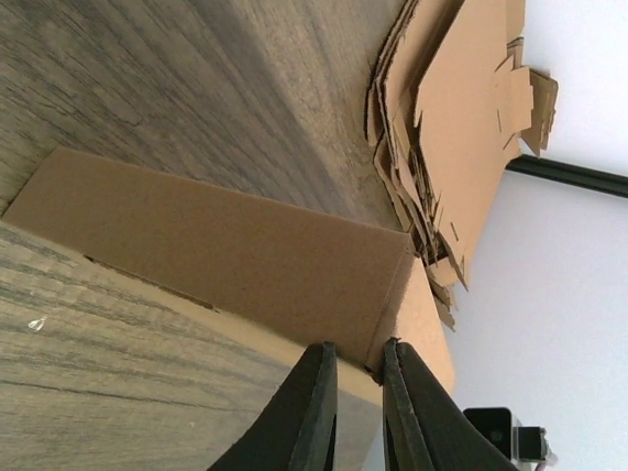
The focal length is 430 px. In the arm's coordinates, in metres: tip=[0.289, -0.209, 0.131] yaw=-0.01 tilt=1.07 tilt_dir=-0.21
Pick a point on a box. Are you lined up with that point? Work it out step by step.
Box: pixel (316, 277)
Spot straight below the gripper: (358, 367)
Gap right in the picture ≈ 0.009 m (as if seen from straight overhead; perspective puts the point's pixel left of the landing spot)
Gap up in the picture ≈ 0.013 m
Picture right, in the arm's axes = (cos(yaw), sin(yaw)) = (cos(-0.01), sin(-0.01)) = (1.000, -0.010)
Picture up, in the arm's axes = (-sin(yaw), cos(yaw)) = (0.010, 1.000)
Move = gap right × picture right + gap up × picture up = 0.009 × (1.000, -0.010) + 0.013 × (0.010, 1.000) = (0.009, 0.013) m
Goal = tip + move = (0.289, -0.209) + (0.009, 0.013) = (0.298, -0.196) m
Distance to move = √(0.009² + 0.013²) = 0.016 m
Lined up (within 0.02 m)? 0.016 < 0.02, so yes
